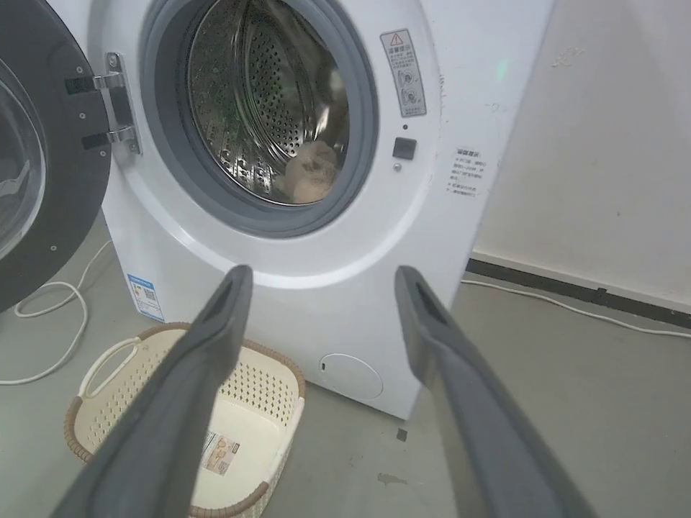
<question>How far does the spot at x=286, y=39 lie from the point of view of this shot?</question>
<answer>72.4cm</answer>
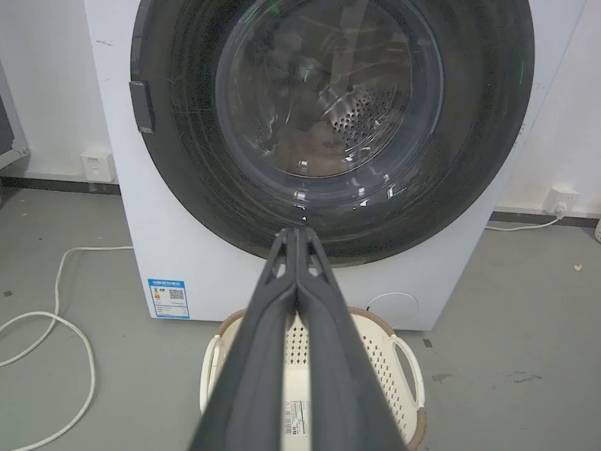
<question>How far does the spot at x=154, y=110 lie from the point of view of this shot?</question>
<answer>38.4cm</answer>
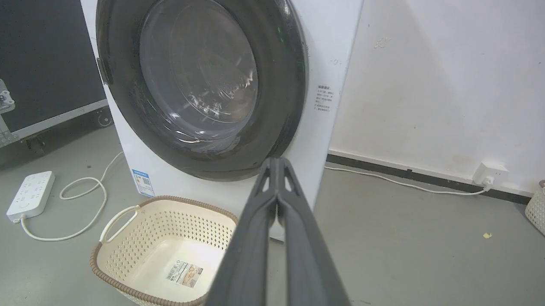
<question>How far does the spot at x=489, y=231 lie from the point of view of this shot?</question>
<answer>73.8cm</answer>
